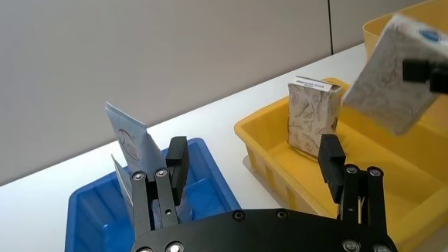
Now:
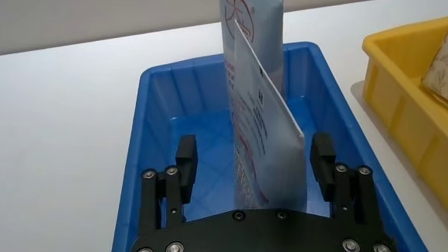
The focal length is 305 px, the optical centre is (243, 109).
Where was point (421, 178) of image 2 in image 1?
hidden
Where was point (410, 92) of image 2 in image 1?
[265, 157]
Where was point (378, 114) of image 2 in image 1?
[263, 175]
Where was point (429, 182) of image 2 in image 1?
hidden
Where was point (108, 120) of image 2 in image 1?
[45, 244]
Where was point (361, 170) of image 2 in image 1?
on the gripper
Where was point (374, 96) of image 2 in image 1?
[256, 163]
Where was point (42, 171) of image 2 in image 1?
out of view
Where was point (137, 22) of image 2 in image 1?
[63, 151]
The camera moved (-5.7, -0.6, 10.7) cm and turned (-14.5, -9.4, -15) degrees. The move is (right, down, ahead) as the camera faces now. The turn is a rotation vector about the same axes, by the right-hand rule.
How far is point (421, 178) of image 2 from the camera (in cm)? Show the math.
Match in image 1: hidden, so can't triangulate
Estimated depth ≈ 27.0 cm
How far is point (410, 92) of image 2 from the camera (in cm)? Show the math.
Match in image 1: (265, 157)
Lens distortion: small
Corrected for the turn = (265, 157) rotated by (14.5, 9.4, 15) degrees = (312, 91)
Shift in x = 312 − 410 = -98 px
Pixels from centre = 312 − 243 = 69 px
Depth = (focal length × move right − pixels from centre × move ahead) / shift = (305 × (-5.7) − 69 × 10.7) / (-98) = (-1738.5 − 738.3) / (-98) = -2476.8 / (-98) = 25.3 cm
